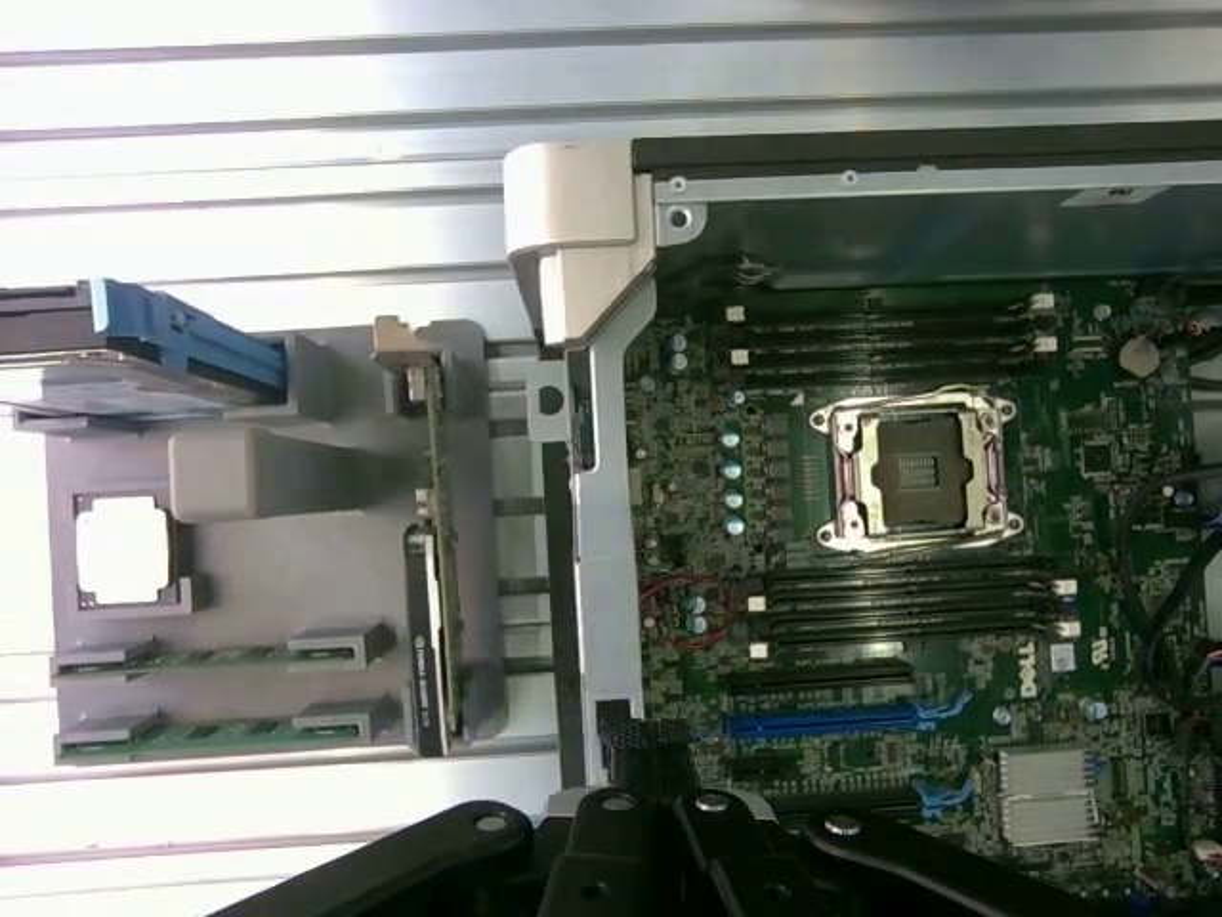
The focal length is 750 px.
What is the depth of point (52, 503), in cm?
36.7
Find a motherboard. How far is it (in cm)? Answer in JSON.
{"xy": [884, 482], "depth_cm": 36.3}
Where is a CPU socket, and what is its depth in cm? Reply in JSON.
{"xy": [919, 457], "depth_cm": 36.3}
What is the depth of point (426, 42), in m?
0.385
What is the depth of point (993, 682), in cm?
36.4
